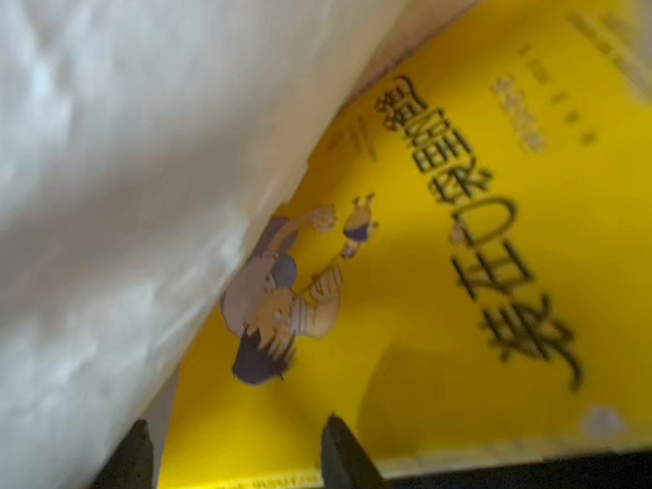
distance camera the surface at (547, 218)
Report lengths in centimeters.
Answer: 10.4 cm.
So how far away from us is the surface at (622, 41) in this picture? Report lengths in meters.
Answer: 0.111 m.
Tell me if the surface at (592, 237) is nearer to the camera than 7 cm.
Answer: No.
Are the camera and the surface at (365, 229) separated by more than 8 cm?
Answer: Yes.
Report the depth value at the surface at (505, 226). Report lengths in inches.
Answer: 4.2 in.
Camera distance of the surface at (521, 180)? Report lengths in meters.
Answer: 0.110 m.
